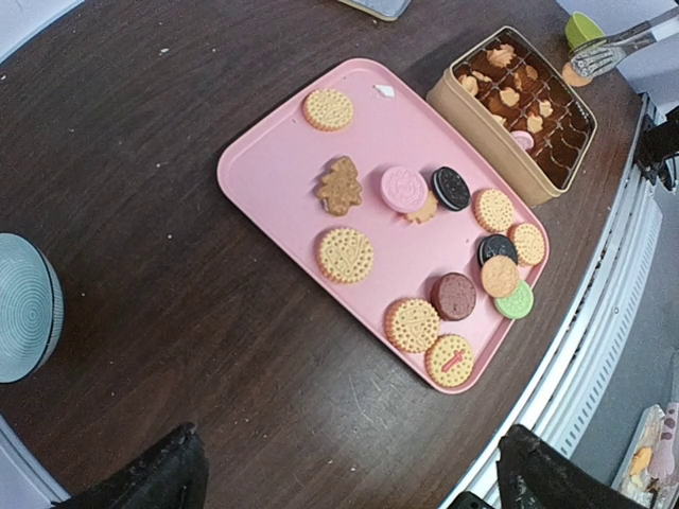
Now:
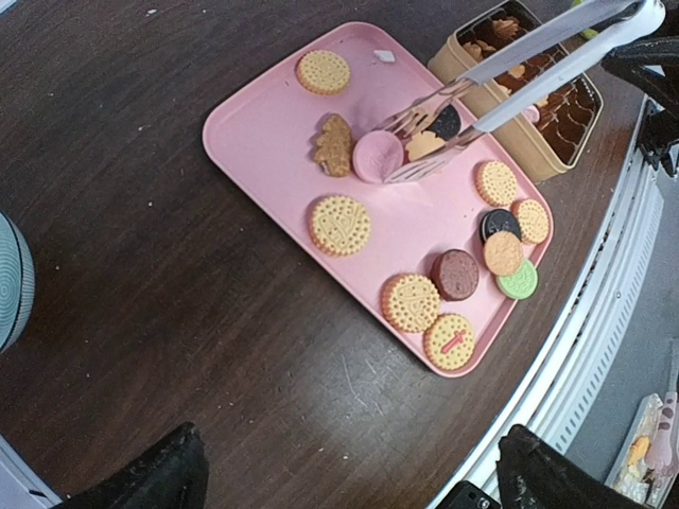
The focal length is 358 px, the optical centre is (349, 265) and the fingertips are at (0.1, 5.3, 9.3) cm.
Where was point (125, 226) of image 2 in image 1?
[146, 257]
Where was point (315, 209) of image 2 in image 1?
[322, 241]
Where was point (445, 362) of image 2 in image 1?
[445, 379]
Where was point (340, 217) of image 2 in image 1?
[345, 248]
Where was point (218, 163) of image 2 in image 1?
[231, 199]
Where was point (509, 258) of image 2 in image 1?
[505, 280]
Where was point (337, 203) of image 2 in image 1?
[343, 234]
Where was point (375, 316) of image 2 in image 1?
[379, 338]
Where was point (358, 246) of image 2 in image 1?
[362, 274]
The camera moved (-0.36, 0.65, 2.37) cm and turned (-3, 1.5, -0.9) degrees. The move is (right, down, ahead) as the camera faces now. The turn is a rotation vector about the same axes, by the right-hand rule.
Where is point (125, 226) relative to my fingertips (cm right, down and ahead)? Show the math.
Same point in image 1: (146, 257)
Lens distortion: too large to triangulate
Depth by eye ≈ 23.5 cm
Right of the camera ≈ -17.0 cm
Down from the camera ≈ -3.0 cm
From the fingertips = (right, down, depth) - fingertips = (-17.0, -3.0, 23.5) - (0.1, 5.3, 9.3) = (-17.1, -8.3, 14.2) cm
Would the fingertips close on that exact spot? no
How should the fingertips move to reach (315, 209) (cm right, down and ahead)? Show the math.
Same point in image 1: (322, 241)
Lens distortion: too large to triangulate
Depth by eye ≈ 26.9 cm
Right of the camera = (x - centre x) * depth / focal length = (315 - 349) * 26.9 / 358 = -2.6 cm
Down from the camera = (y - centre y) * depth / focal length = (209 - 265) * 26.9 / 358 = -4.2 cm
From the fingertips = (right, down, depth) - fingertips = (-2.6, -4.2, 26.9) - (0.1, 5.3, 9.3) = (-2.7, -9.5, 17.6) cm
Would the fingertips close on that exact spot? no
